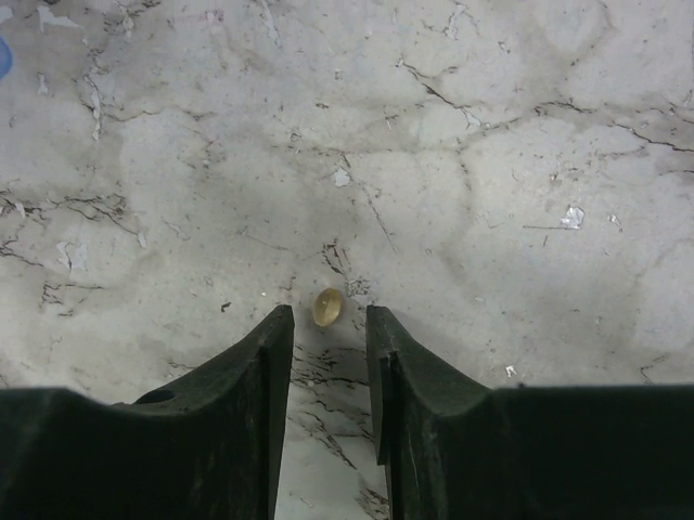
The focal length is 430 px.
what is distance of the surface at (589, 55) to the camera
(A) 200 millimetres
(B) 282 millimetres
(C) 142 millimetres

(C)

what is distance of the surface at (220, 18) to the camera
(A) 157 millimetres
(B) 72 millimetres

(A)

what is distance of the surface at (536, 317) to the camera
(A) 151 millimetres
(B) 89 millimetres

(A)

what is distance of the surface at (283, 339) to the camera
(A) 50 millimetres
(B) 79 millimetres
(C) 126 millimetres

(C)

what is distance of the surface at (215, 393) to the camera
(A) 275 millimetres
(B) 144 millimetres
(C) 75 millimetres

(C)

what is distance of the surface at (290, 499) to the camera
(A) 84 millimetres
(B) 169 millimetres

(B)

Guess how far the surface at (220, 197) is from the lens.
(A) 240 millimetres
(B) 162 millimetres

(B)

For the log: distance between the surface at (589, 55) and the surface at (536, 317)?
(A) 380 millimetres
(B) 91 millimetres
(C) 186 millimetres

(B)

